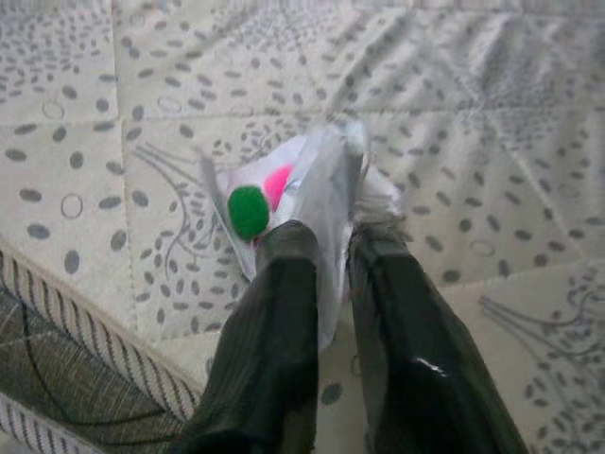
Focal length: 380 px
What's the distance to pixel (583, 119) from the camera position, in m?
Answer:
Depth: 0.238 m.
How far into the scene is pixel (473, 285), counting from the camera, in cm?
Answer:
I'd estimate 16.0 cm.
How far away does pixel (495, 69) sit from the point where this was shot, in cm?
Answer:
Roughly 24.9 cm from the viewpoint.
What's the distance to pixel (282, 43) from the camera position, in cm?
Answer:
22.2 cm or so.
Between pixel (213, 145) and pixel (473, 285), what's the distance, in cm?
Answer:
I'd say 12.8 cm.
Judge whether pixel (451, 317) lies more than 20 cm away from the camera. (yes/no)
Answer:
No
